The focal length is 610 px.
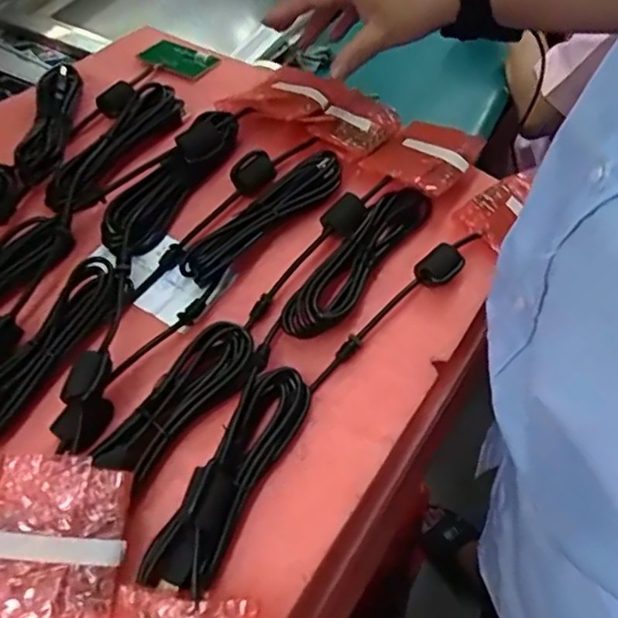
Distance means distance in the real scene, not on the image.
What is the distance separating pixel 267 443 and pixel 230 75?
1.266 ft

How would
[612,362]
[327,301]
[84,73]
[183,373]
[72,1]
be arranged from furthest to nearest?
[72,1] > [84,73] > [327,301] > [183,373] > [612,362]

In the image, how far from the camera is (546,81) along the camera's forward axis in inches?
33.59

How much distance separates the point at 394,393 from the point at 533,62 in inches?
26.42

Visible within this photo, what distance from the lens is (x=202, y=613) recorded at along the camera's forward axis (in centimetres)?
29.1

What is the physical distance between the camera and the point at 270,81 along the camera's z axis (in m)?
0.520

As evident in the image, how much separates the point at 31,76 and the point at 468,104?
2.087 feet

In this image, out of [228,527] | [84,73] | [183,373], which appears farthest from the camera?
[84,73]

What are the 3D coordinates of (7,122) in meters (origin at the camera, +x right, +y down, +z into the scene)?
(-0.265, -0.164, 0.536)

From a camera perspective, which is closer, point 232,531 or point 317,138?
point 232,531

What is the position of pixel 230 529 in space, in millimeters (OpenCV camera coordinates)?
(-43, 119, 330)

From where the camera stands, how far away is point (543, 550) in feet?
1.274

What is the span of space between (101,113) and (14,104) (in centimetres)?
8.0

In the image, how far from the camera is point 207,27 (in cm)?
110.9

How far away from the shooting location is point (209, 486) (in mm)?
319

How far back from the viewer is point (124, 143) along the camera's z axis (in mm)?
474

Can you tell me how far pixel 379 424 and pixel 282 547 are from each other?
0.093 m

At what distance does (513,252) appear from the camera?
12.47 inches

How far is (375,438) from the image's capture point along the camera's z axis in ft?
1.214

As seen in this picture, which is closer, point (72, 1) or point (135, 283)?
point (135, 283)

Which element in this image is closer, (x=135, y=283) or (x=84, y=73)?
(x=135, y=283)

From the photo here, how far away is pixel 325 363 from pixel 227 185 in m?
0.178

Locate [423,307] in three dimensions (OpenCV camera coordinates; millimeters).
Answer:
(80, -1, 426)
